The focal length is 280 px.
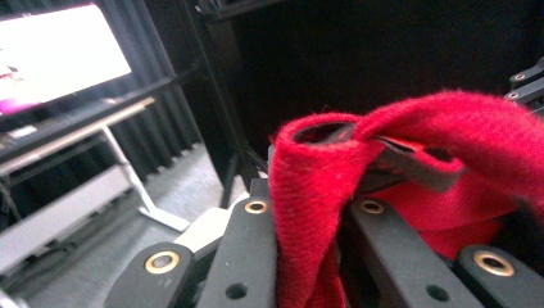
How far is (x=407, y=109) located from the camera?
6.6 centimetres

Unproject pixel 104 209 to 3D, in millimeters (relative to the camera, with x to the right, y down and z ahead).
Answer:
(-1177, 388, 1944)

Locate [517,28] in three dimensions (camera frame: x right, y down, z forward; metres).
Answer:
(0.675, -0.346, 0.762)

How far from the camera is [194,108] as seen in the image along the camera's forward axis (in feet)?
4.561

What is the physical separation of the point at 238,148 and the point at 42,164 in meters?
1.140

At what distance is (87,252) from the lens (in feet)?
5.350

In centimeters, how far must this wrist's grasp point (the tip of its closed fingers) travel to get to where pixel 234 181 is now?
147.2

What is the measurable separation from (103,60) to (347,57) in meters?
1.240

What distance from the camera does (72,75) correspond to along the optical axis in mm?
1362

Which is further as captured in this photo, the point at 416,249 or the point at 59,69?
the point at 59,69

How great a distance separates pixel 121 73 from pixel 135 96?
0.566 meters

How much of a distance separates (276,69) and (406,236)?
1276mm

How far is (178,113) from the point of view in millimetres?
2406

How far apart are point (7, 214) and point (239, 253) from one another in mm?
1968

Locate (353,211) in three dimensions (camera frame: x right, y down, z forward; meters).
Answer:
(0.022, 0.016, 0.077)

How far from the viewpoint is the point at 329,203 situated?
2.73 inches

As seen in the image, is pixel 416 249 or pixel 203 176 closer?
pixel 416 249

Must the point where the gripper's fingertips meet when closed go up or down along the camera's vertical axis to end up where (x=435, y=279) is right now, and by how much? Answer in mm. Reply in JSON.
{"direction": "down", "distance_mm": 17}

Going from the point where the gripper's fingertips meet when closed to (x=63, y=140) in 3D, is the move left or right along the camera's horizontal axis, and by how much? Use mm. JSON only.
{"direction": "left", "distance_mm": 717}

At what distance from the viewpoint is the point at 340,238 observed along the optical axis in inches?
3.32

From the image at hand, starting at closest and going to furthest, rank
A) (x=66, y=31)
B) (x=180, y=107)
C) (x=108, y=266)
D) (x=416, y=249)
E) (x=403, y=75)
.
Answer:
(x=416, y=249) → (x=403, y=75) → (x=66, y=31) → (x=108, y=266) → (x=180, y=107)

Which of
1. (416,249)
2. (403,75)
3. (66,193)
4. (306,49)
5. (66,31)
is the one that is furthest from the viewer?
(66,193)

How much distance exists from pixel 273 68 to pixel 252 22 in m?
0.216

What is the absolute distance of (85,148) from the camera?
178.0cm

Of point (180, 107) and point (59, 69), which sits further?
point (180, 107)

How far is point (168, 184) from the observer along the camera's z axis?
211.8 centimetres

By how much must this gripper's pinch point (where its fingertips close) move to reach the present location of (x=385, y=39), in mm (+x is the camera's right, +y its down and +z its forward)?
(382, -407, 845)
